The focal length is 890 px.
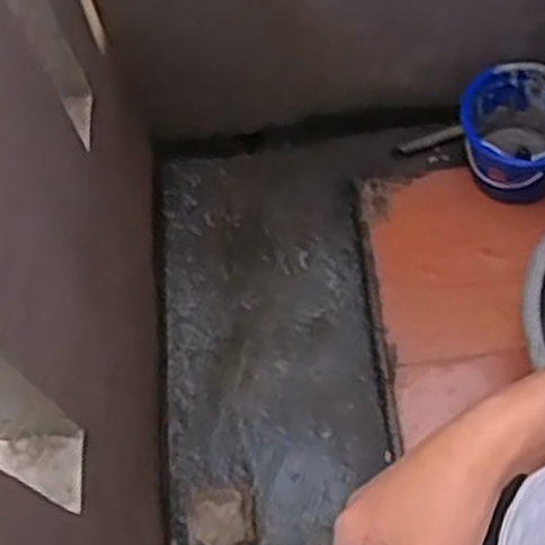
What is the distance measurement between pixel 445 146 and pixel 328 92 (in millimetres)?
274

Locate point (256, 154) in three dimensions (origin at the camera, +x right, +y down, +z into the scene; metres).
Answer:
(-0.034, -0.257, 1.941)

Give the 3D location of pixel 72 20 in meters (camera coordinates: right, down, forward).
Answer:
(-0.311, -0.395, 1.406)

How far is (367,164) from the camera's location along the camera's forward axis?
1952 millimetres

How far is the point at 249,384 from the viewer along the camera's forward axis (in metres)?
1.709

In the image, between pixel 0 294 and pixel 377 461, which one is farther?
pixel 377 461

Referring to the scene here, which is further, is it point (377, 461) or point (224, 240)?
point (224, 240)

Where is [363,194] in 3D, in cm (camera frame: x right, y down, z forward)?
(18.8, -16.2, 182.9)

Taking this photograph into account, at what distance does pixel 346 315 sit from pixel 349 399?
0.540ft

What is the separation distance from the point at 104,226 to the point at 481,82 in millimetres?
801

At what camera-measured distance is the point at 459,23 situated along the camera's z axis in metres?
1.651

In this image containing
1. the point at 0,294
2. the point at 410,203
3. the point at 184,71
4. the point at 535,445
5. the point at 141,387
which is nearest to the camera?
the point at 535,445

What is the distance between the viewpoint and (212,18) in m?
1.617

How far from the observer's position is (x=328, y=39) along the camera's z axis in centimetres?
170.6

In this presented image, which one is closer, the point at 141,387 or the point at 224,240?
the point at 141,387

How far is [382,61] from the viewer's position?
1753mm

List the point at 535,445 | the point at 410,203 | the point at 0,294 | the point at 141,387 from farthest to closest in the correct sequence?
the point at 410,203 > the point at 141,387 > the point at 0,294 > the point at 535,445

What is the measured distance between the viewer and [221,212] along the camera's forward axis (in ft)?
6.225

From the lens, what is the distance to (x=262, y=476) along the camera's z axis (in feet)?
5.360

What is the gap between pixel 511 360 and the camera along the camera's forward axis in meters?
1.676

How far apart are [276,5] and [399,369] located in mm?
721

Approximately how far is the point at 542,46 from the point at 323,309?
673 millimetres

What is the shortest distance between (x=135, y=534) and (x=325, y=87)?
928 mm
